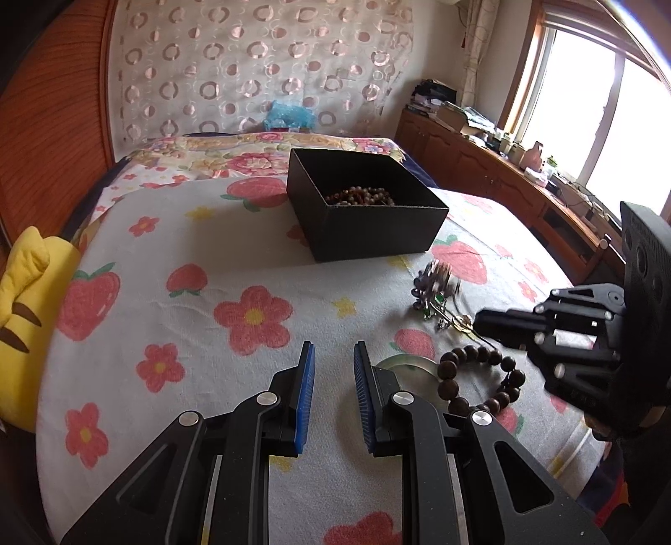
**Work out which of pixel 477,234 and pixel 227,135 is closer to the camera.**
pixel 477,234

**Find the depth of pixel 198,272. In centimetres, please. Number only.**
18.7

**Quick check: how far is pixel 169,413 from pixel 477,234 (centimetres)? Number only.**
39.1

**So how far away from us is pixel 383,201 in this picture (centimetres)? Number only.**
29.3

**Who is nearer to the camera, pixel 169,413 or pixel 346,312?**
pixel 169,413

**How far from the camera would you say pixel 490,223 is (centimetres)? Number only.**
36.3

